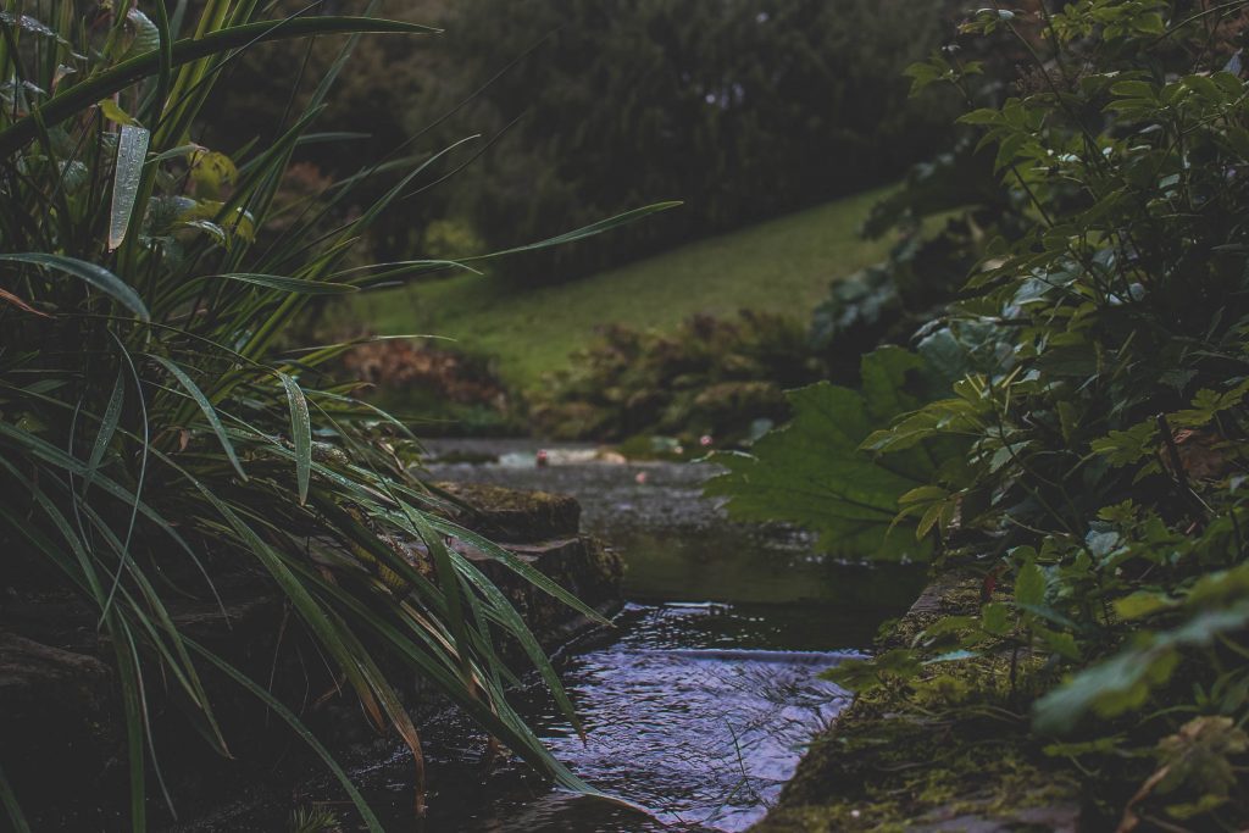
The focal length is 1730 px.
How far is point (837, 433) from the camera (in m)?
3.027
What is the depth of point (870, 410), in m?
3.027
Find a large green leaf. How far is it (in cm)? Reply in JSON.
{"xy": [837, 465], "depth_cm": 306.1}
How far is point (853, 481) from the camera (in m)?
3.090
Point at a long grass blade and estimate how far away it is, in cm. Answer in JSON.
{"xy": [288, 283], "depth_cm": 213.7}
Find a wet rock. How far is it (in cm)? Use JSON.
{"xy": [514, 512], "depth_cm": 293.9}
